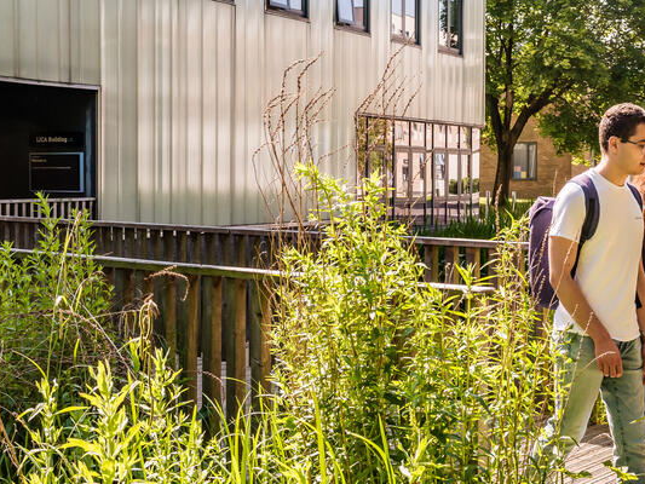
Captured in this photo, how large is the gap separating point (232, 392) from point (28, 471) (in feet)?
4.19

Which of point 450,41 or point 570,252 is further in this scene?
point 450,41

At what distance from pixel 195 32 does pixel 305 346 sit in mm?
16046

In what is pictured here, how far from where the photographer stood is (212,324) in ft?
16.4

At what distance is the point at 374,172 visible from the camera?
10.7 feet

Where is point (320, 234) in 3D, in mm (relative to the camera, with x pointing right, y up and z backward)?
(-8, 25, -3651)

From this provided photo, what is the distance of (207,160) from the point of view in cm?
1932

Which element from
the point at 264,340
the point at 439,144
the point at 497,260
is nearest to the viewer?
the point at 497,260

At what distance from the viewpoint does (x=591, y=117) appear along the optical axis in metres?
36.4

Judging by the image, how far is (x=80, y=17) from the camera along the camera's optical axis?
16911 mm

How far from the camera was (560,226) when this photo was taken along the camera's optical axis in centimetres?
387

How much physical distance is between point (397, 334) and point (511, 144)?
1337 inches

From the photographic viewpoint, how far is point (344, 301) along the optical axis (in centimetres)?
301

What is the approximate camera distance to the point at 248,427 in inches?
118

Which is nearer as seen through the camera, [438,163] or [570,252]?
[570,252]

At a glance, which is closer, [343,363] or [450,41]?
[343,363]

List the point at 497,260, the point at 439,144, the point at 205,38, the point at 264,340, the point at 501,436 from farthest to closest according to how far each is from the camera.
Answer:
1. the point at 439,144
2. the point at 205,38
3. the point at 264,340
4. the point at 497,260
5. the point at 501,436

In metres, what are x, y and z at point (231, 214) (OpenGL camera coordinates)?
(-1.59, 0.48, -20.08)

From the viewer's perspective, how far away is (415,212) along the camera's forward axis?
68.8 ft

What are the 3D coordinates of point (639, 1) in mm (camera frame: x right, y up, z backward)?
(9637, 7302, -35026)

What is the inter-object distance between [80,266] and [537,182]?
166ft

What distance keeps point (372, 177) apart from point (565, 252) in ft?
3.11

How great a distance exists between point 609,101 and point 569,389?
33057 millimetres
